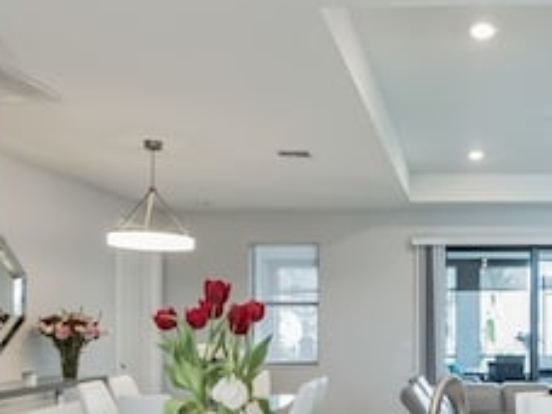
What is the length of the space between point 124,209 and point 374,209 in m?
2.44

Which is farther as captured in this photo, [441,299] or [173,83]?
[441,299]

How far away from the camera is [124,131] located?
16.0 ft

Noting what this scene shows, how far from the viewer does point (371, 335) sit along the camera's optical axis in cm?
725

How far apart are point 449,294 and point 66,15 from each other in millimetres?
5047

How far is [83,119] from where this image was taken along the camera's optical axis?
4.67 metres

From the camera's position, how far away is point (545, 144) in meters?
5.44

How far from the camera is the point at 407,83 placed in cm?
434

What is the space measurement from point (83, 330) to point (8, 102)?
189cm

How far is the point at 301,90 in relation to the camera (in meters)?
3.80

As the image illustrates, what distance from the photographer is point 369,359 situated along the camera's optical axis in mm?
7206

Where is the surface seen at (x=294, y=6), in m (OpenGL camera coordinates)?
(0.10, 0.76, -2.89)

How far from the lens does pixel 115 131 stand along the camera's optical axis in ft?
16.1

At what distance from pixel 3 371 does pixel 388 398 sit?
141 inches

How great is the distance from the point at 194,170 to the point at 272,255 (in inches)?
83.9

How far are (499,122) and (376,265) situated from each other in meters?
2.75

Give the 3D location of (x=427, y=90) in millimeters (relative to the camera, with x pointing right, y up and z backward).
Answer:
(982, 732, -4445)

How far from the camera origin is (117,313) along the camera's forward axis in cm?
698

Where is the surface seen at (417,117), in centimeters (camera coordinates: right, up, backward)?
(105, 64, -506)
